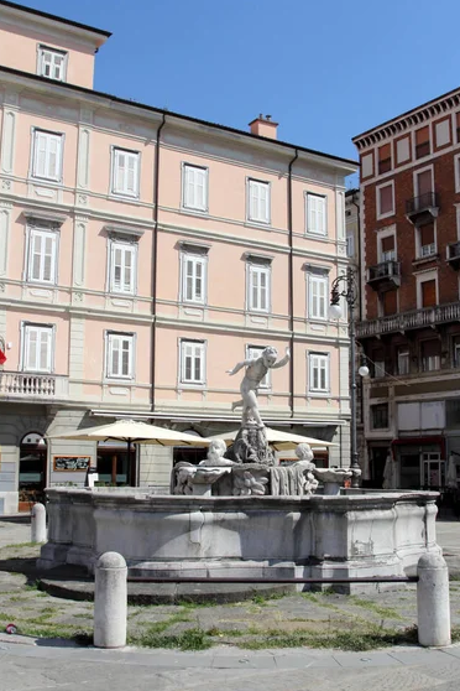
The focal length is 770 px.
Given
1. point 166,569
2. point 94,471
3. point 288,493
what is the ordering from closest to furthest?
point 166,569 → point 288,493 → point 94,471

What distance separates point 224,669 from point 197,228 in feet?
82.8

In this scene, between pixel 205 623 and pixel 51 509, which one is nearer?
pixel 205 623

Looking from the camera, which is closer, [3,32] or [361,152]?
[3,32]

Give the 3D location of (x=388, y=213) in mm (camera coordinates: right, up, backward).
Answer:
(8859, 7344, -42782)

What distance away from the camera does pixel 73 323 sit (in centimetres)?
2745

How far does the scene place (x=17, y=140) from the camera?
2745 cm

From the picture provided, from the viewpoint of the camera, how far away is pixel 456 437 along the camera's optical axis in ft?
121

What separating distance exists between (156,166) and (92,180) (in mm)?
2850

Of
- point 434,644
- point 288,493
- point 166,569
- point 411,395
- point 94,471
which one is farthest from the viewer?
point 411,395

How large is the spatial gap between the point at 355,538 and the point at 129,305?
19790 mm

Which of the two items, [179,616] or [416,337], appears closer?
[179,616]

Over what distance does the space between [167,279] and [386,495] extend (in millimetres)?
20299

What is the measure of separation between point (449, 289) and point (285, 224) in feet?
34.3

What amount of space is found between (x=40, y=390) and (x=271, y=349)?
575 inches

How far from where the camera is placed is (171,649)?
728cm

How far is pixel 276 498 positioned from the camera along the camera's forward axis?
33.6 feet

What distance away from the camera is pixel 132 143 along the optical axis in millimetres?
29859

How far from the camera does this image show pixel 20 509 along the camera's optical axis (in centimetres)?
2609

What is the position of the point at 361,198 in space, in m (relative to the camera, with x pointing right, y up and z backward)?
(7.71, 8.58, -44.95)

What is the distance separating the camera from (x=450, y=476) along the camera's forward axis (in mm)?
36502

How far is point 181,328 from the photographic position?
29.7 meters

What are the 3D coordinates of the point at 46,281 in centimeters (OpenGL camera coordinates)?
(-650, 226, -2722)
